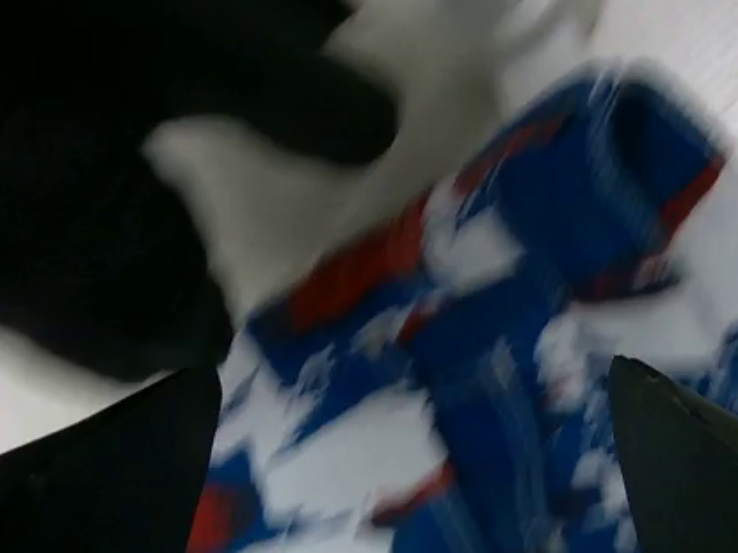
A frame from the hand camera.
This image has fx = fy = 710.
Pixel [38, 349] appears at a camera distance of 178 mm.
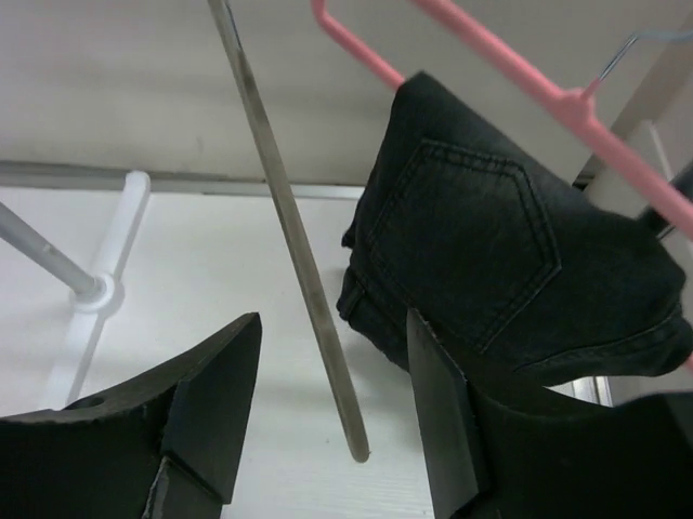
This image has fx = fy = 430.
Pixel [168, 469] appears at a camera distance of 74 mm.
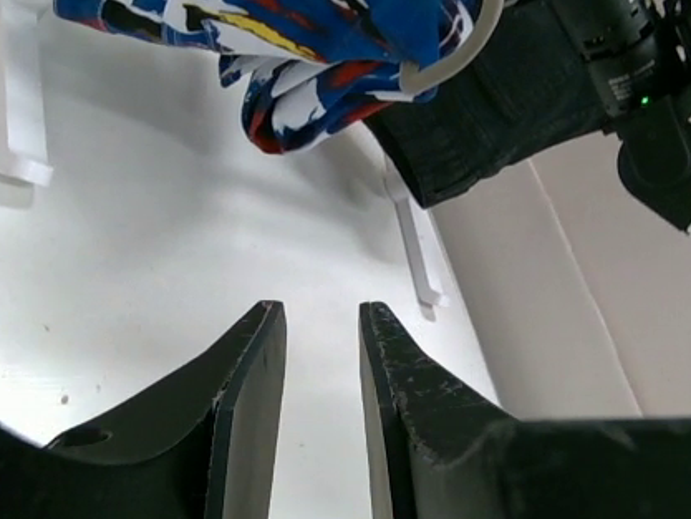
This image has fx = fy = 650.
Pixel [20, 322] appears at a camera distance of 390 mm.
